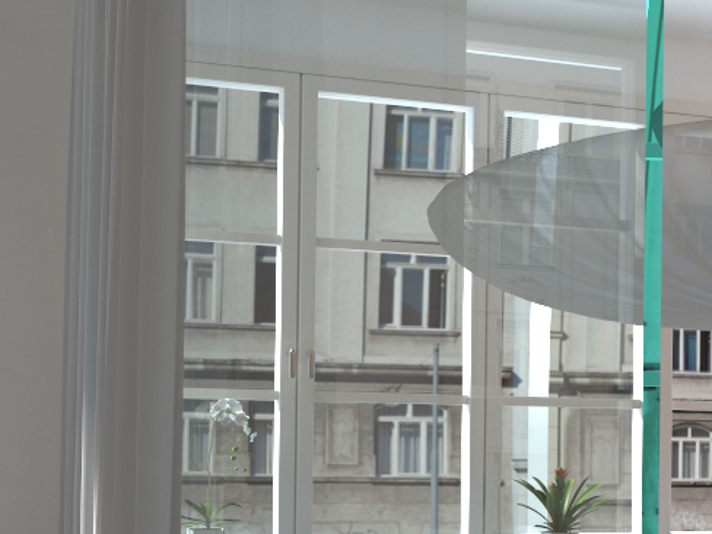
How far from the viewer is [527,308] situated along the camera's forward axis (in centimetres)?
70

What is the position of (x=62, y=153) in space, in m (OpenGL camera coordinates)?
(-0.74, 0.28, -3.37)

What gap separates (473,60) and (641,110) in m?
0.23

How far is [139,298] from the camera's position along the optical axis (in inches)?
63.6

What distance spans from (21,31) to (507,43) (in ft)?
9.25

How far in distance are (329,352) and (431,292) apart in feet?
0.91

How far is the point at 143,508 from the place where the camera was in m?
1.57

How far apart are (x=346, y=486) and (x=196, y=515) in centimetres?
84

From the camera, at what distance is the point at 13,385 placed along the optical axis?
326cm

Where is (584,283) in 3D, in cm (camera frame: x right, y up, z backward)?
(11, -1, -63)

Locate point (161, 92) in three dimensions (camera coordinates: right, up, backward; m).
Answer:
(-0.24, 0.21, -1.65)

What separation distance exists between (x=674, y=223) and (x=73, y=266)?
1418 millimetres

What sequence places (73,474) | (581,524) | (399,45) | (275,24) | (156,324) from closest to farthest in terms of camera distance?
(581,524), (399,45), (275,24), (156,324), (73,474)

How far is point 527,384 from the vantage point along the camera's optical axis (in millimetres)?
694

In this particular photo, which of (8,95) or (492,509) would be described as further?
(8,95)

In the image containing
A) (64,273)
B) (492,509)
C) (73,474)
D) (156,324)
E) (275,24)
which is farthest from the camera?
(64,273)

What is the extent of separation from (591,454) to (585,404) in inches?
1.0

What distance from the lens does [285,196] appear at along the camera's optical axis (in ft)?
4.36

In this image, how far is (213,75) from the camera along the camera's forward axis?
1820 mm

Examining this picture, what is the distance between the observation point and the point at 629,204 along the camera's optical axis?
59 centimetres

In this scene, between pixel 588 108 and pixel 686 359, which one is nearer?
pixel 588 108

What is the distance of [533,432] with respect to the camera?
2.23ft

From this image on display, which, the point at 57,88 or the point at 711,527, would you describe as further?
the point at 711,527
